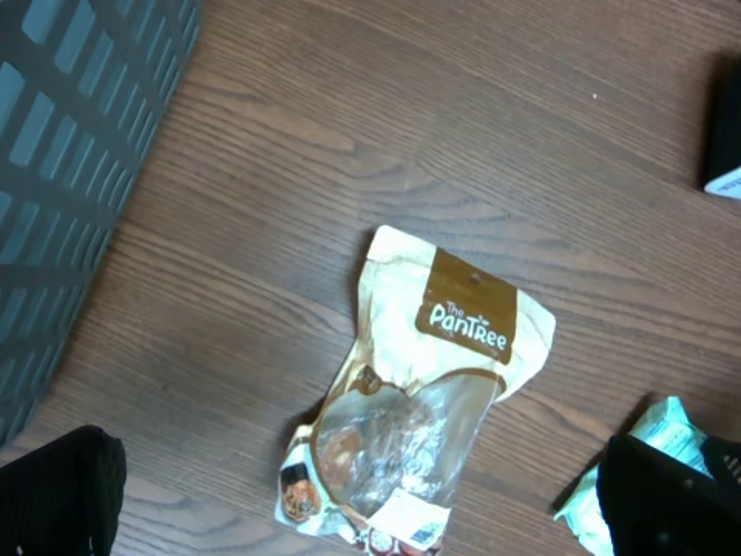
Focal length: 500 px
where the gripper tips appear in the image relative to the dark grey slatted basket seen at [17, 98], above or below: Below.
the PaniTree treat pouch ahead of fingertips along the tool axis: 21 centimetres.
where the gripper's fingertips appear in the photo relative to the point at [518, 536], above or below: Above.
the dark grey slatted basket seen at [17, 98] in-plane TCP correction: 11 centimetres to the left and 5 centimetres up.
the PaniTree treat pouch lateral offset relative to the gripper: 6 centimetres to the right.
